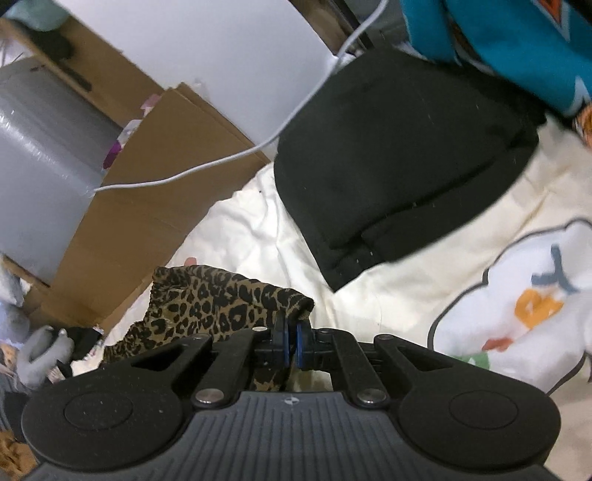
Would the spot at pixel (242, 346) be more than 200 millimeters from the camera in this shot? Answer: Nope
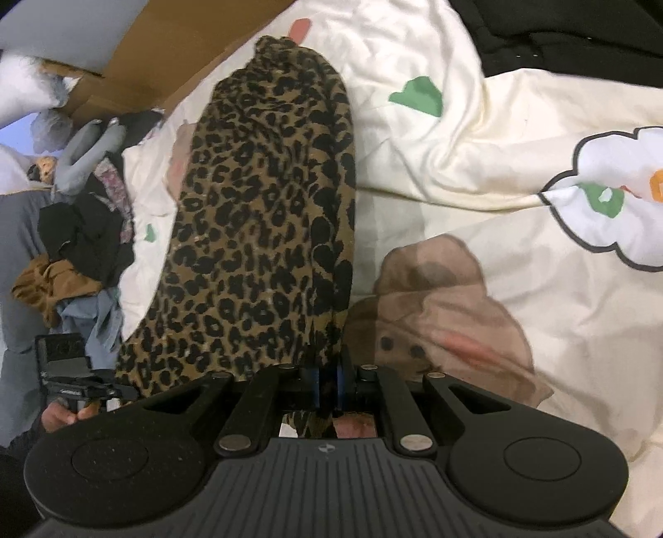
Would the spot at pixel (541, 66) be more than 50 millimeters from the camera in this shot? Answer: Yep
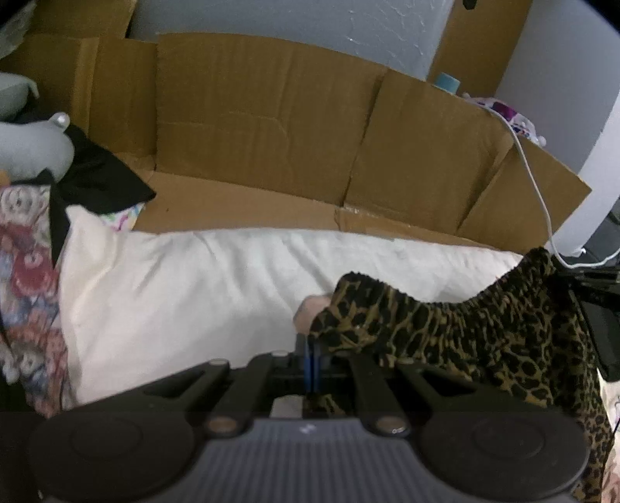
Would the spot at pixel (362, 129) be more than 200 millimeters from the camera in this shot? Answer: Yep
